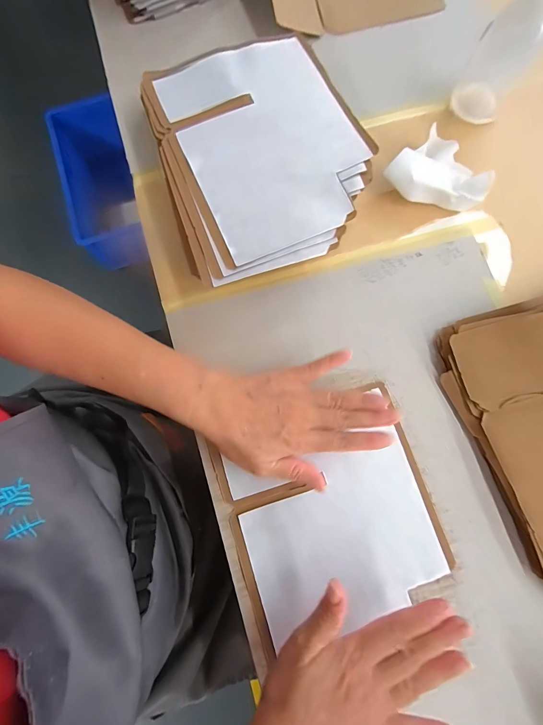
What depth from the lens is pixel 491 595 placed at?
29.1cm

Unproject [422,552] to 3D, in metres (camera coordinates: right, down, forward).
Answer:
(0.145, 0.182, 0.295)

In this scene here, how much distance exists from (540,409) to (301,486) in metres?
0.243

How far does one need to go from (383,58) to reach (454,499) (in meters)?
0.594

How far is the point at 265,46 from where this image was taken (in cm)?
34.9

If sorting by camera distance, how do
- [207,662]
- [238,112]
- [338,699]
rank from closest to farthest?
1. [338,699]
2. [238,112]
3. [207,662]

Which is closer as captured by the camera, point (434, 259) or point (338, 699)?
point (338, 699)

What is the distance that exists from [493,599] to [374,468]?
16.1cm

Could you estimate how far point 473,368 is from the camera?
12.31 inches

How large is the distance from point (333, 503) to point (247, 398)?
5.52 inches

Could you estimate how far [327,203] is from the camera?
313 mm

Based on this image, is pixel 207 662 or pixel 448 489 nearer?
pixel 448 489

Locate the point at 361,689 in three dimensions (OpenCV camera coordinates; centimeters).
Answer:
(6.7, 24.3, 22.9)

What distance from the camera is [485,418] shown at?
1.008 feet

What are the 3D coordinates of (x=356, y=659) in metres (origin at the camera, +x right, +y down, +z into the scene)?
(0.064, 0.224, 0.233)

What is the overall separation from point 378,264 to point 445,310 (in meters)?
0.090

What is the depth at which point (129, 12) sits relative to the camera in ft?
1.300

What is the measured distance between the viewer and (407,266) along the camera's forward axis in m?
0.353

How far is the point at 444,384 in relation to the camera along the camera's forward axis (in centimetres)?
32.3

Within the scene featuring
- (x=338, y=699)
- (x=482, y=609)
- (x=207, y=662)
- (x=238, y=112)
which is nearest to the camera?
(x=338, y=699)

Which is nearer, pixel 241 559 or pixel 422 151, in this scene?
pixel 241 559

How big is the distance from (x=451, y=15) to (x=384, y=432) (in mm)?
567

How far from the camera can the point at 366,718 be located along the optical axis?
225mm
